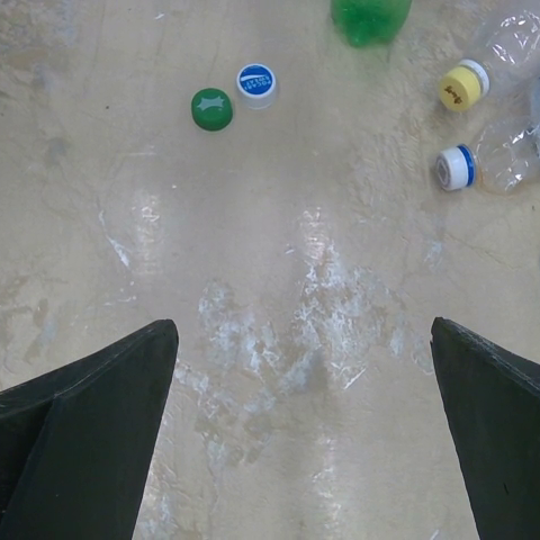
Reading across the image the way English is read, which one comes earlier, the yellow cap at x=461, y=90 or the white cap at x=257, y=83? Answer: The white cap.
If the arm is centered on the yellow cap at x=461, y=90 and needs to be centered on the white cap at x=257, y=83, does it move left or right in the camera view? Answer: Left.
